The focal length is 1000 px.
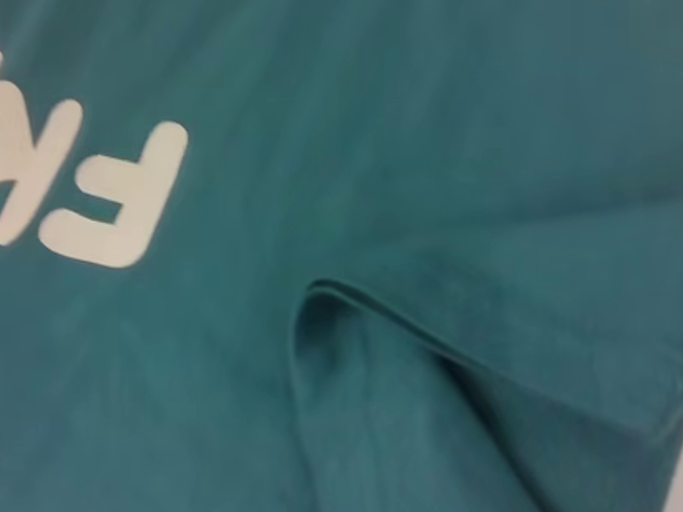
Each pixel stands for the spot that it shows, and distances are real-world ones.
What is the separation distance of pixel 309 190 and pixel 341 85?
0.033 m

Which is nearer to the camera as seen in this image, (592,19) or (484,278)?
(484,278)

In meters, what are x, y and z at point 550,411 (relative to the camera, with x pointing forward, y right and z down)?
(0.244, 0.050, 0.037)

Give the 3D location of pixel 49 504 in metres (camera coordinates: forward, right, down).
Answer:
(0.265, -0.077, 0.066)

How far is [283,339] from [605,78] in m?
0.112

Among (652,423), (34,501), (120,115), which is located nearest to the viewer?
(652,423)

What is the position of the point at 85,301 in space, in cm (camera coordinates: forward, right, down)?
(28.3, -7.3, 1.3)

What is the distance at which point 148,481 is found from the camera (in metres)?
0.263

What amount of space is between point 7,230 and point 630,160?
177 mm

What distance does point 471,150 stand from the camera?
0.909 feet

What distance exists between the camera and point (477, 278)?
0.830 feet

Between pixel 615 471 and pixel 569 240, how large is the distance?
5.8 centimetres

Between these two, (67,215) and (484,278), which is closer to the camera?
(484,278)

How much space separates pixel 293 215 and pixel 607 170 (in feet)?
0.277

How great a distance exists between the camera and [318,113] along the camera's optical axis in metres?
0.289

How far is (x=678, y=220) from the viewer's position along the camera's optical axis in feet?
0.842

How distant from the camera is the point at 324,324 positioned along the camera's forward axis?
0.261 m

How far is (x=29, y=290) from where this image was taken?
11.30 inches

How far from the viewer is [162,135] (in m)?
0.296

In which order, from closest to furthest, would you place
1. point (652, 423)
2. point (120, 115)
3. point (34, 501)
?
1. point (652, 423)
2. point (34, 501)
3. point (120, 115)

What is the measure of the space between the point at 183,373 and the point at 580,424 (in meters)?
0.103

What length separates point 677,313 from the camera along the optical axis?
24.3 centimetres

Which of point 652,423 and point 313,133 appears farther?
point 313,133
